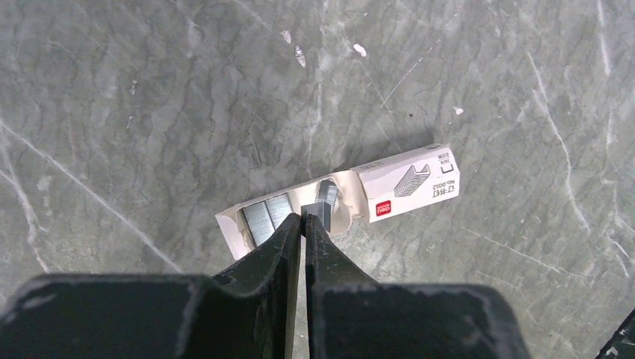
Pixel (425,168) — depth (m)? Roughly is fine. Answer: approx. 0.17 meters
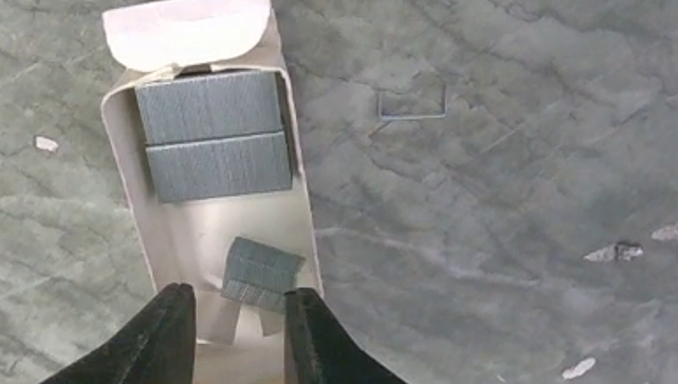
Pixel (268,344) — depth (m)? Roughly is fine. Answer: approx. 0.17 meters
